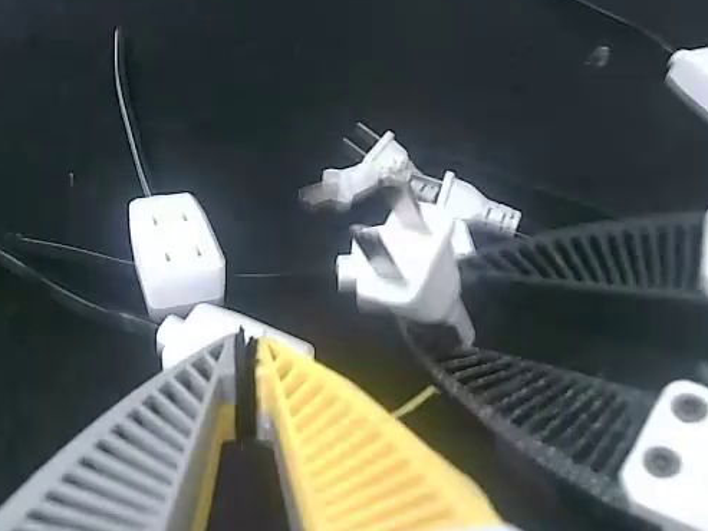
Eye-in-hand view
which nearer the spot at pixel (x=76, y=68) vs the spot at pixel (x=73, y=164) = spot at pixel (x=73, y=164)
the spot at pixel (x=338, y=112) distance to camera (cm) = 38.1
front-most of the spot at pixel (x=424, y=68), the spot at pixel (x=252, y=307) = spot at pixel (x=252, y=307)
spatial distance the spot at pixel (x=252, y=307) to the spot at pixel (x=338, y=112) (cm) = 15.3
